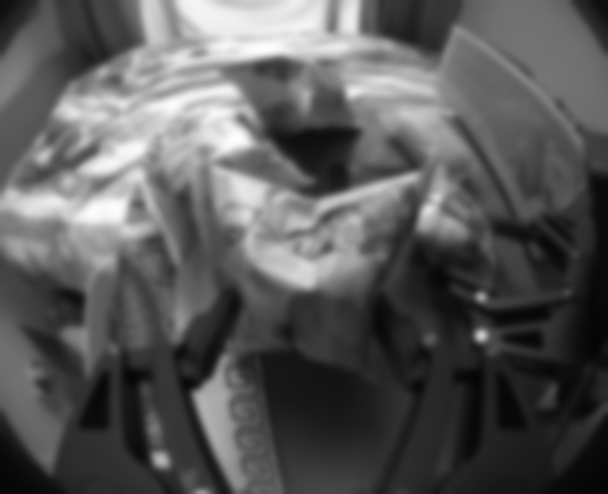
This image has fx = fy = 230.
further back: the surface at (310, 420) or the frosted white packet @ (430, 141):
The frosted white packet @ (430, 141).
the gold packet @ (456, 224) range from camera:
12.9 cm.
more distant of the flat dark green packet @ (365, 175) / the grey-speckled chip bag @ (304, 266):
The flat dark green packet.
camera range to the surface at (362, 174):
19.6 cm.
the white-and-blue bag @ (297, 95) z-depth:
14.5 cm.
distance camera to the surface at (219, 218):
10.4 cm.
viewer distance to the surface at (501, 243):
16.8 cm.
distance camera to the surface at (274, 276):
8.7 cm.
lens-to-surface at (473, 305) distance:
10.4 cm.
